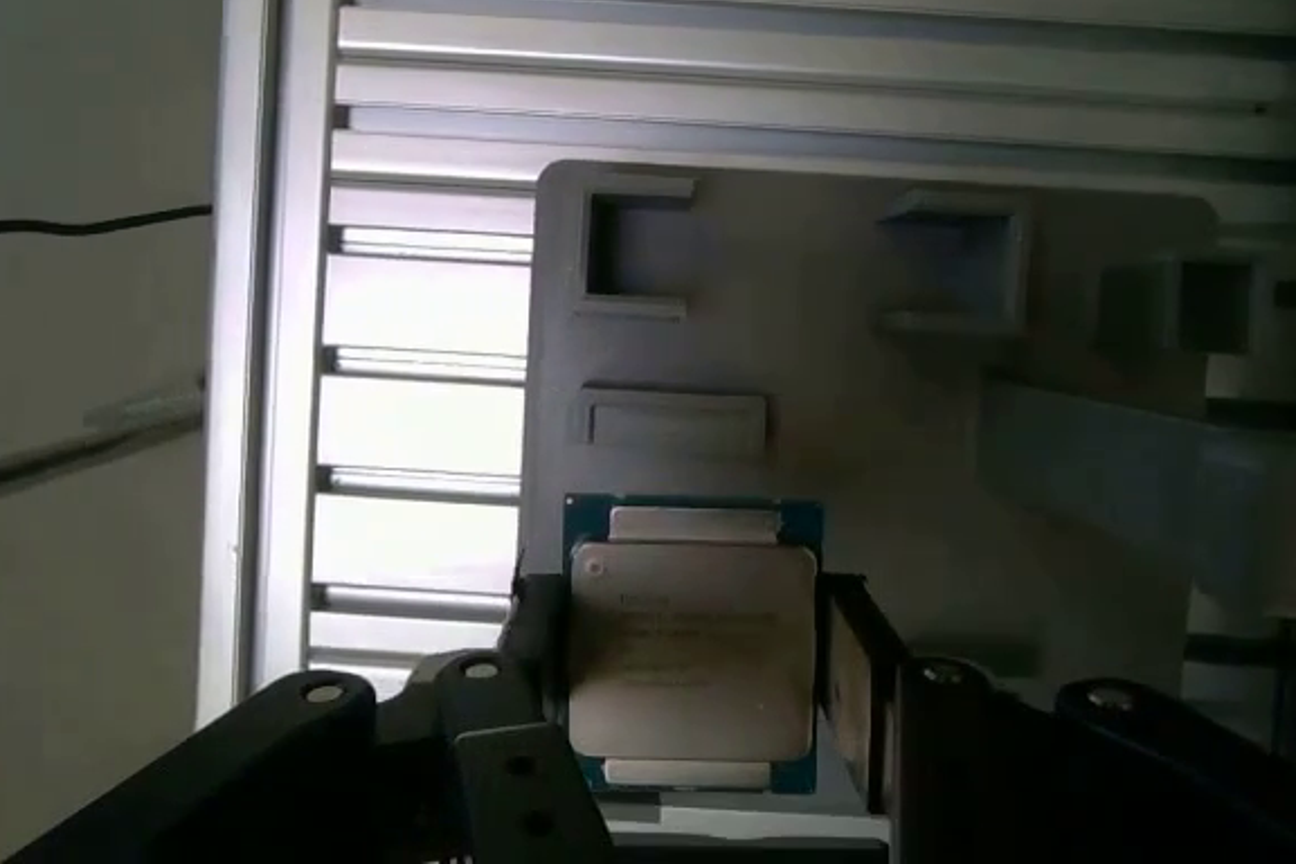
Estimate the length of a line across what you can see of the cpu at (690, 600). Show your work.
True span ≈ 5.0 cm
Endpoints: (687, 788), (693, 500)
Apparent span = √((693 - 687)² + (788 - 500)²) = 288 px
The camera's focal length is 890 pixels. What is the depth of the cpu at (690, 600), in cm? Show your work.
Distance = focal length × true span / apparent span = 890 × 5.0 / 288 = 15.5 cm
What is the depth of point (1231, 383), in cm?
28.8
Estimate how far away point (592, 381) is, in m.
0.283
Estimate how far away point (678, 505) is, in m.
0.161
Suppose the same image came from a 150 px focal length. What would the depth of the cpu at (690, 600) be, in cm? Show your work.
Distance = focal length × true span / apparent span = 150 × 5.0 / 288 = 2.6 cm
